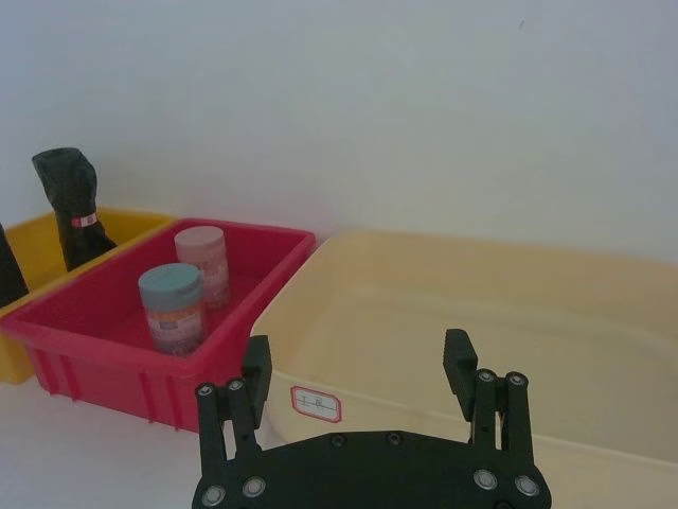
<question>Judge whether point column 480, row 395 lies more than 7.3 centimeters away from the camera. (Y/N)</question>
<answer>Y.</answer>
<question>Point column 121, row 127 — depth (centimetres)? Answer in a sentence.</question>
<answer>The distance from the camera to point column 121, row 127 comes out to 50.6 centimeters.</answer>
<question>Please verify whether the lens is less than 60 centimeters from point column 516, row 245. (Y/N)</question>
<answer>Y.</answer>
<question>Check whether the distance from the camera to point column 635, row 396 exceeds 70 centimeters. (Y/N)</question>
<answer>N.</answer>
